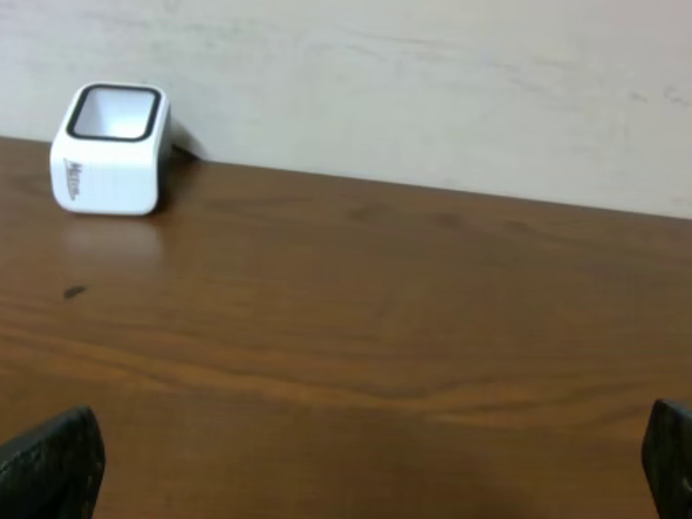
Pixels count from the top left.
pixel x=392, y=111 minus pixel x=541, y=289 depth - 4.7 inches
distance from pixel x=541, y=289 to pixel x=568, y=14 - 10.9 inches
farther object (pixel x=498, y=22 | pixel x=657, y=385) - Pixel x=498, y=22
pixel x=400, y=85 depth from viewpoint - 22.1 inches
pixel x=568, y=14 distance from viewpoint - 20.3 inches
